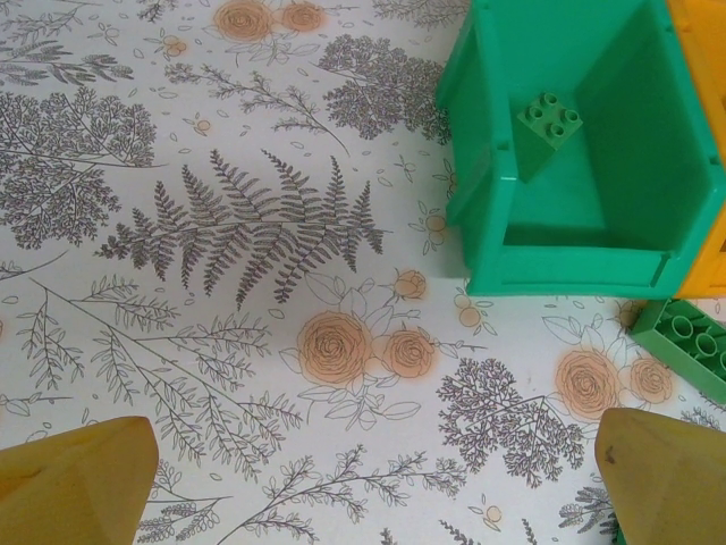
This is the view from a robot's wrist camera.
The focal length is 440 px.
Question: Depth ordering question: the surface at (553, 410) in front of the surface at (292, 510) relative to the camera? (Y/N)
Answer: N

Question: Is the surface at (575, 301) set back farther from the camera than the surface at (101, 365)? (Y/N)
Answer: Y

Question: how far away is the surface at (292, 510) from the surface at (575, 301)
Answer: 19.9 centimetres

Question: What's the depth of the surface at (659, 97) in this frame?
Answer: 24.8 centimetres

